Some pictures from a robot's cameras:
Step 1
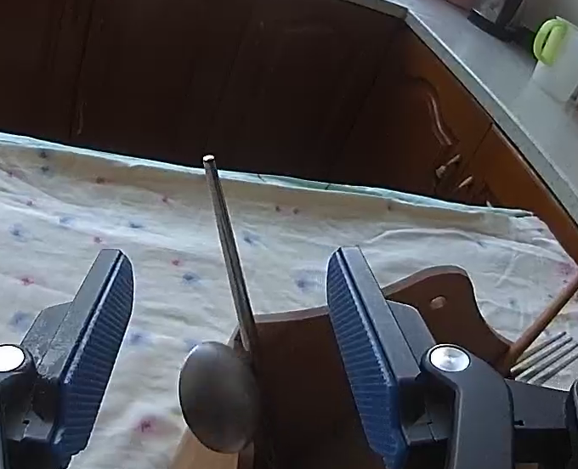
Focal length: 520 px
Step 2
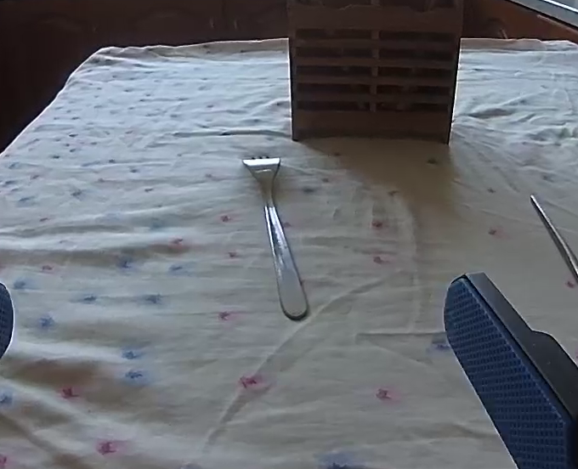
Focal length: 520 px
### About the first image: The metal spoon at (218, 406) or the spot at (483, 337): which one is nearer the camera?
The metal spoon at (218, 406), it seems.

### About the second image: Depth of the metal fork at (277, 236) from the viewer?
32.0 cm.

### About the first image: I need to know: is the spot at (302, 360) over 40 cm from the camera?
no

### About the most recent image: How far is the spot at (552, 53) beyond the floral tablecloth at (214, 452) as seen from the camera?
The spot at (552, 53) is farther by 50.3 cm.

